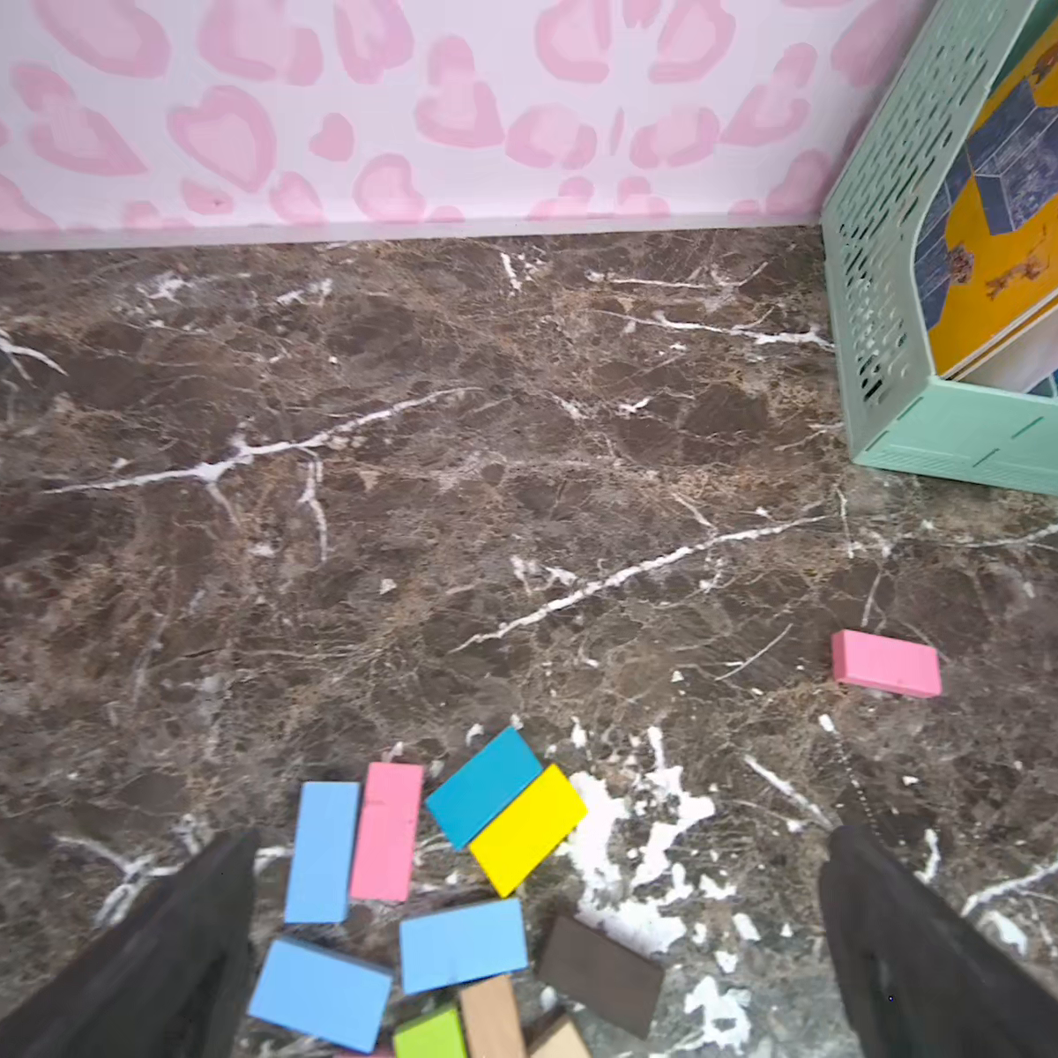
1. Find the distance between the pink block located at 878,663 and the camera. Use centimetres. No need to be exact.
Roughly 37 cm from the viewpoint.
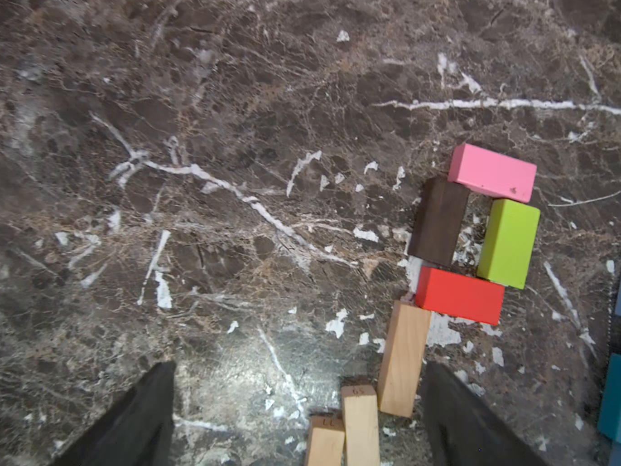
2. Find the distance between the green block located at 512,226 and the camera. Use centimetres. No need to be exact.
Roughly 24 cm from the viewpoint.
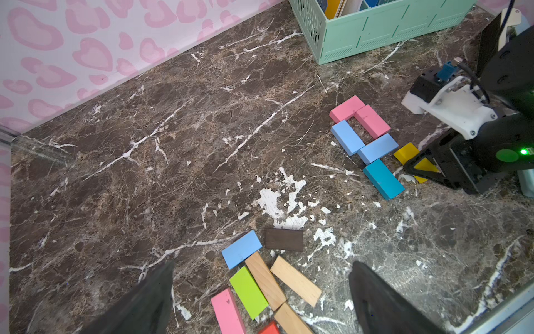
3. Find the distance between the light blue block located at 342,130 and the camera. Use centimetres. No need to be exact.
Roughly 35 cm from the viewpoint.
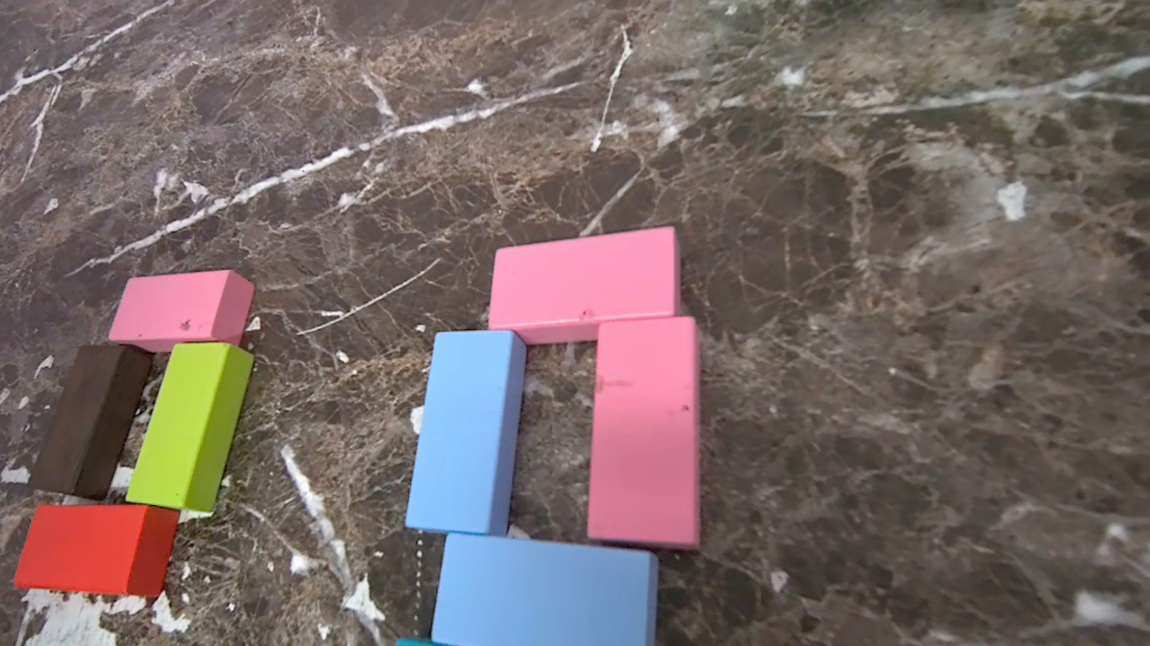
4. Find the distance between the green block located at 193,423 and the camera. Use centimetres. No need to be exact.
Roughly 23 cm from the viewpoint.
